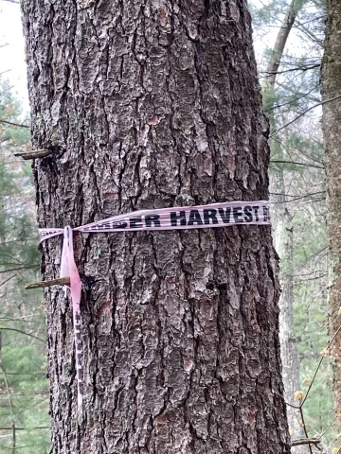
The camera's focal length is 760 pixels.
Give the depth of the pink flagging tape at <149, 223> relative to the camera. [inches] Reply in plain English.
The pink flagging tape at <149, 223> is at a depth of 43.8 in.
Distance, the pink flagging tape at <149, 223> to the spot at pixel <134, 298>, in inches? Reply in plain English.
The vector from the pink flagging tape at <149, 223> to the spot at pixel <134, 298> has a length of 4.4 in.
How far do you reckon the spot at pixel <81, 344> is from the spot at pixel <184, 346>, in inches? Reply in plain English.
The spot at pixel <81, 344> and the spot at pixel <184, 346> are 6.0 in apart.
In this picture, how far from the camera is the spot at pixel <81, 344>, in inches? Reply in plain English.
The distance between the lens and the spot at pixel <81, 344> is 44.2 in.
